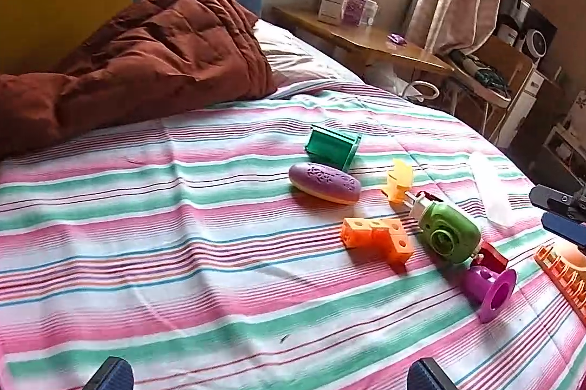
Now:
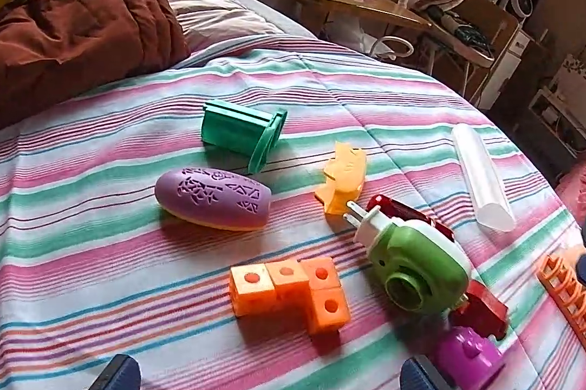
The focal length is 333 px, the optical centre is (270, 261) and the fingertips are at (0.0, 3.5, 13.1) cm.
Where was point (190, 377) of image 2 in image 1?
[323, 277]
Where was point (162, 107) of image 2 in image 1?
[273, 125]
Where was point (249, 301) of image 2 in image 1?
[357, 236]
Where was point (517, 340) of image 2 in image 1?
[519, 291]
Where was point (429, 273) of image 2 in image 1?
[457, 229]
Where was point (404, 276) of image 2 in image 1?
[442, 230]
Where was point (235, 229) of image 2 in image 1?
[340, 201]
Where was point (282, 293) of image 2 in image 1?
[374, 233]
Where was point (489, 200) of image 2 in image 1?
[497, 205]
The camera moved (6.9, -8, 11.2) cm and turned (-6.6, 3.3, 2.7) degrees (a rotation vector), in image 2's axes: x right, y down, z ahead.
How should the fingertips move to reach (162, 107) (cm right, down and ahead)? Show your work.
Match in image 1: (273, 125)
Lens distortion: too large to triangulate
Depth ≈ 26.2 cm
Right of the camera ≈ -9.6 cm
Down from the camera ≈ -13.6 cm
Offset = (right, down, depth) - fingertips = (-9.6, -13.6, 26.2) - (0.0, 3.5, 13.1) = (-9.6, -17.1, 13.1) cm
Between the fingers? no
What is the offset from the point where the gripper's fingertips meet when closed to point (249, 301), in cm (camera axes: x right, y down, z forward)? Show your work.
Match in image 1: (357, 236)
Lens distortion: small
Corrected for the turn = (357, 236) rotated by (6.6, -3.3, -2.7) degrees = (336, 194)
Disparity in y = 194 - 301 = -107 px
Pixels from centre = 194 - 261 = -67 px
Depth = (focal length · move down - pixels from centre · move ahead) / disparity = (333 · (-8) - (-67) · 11.2) / (-107) = (-2664 - (-750.4)) / (-107) = -1913.6 / (-107) = 17.9 cm
Right of the camera = (x - centre x) · depth / focal length = (249 - 270) · 17.9 / 333 = -1.1 cm
Down from the camera = (y - centre y) · depth / focal length = (301 - 261) · 17.9 / 333 = 2.2 cm
Offset = (right, down, depth) - fingertips = (-1.1, 2.2, 17.9) - (0.0, 3.5, 13.1) = (-1.1, -1.3, 4.8) cm
Between the fingers? no
